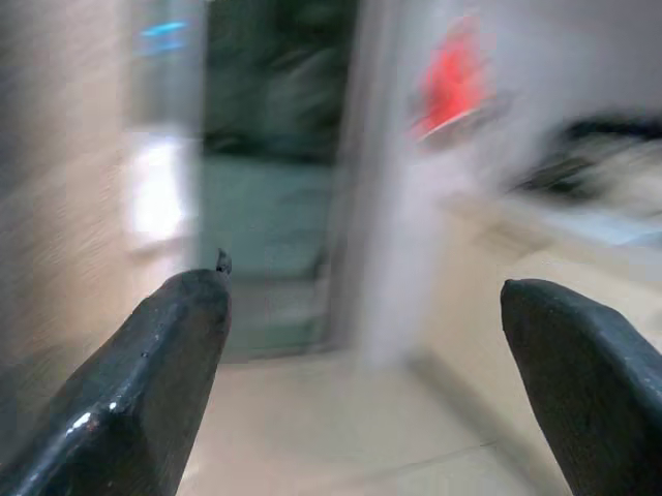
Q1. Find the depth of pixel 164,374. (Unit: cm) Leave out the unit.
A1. 6.5

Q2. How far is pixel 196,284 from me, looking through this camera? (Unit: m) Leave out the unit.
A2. 0.084

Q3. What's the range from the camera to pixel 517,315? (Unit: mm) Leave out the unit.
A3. 96

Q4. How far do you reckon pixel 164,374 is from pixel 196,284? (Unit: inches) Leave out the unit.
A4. 0.9

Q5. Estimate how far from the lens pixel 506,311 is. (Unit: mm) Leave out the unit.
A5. 117

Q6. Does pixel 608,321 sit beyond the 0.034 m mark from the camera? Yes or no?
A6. yes

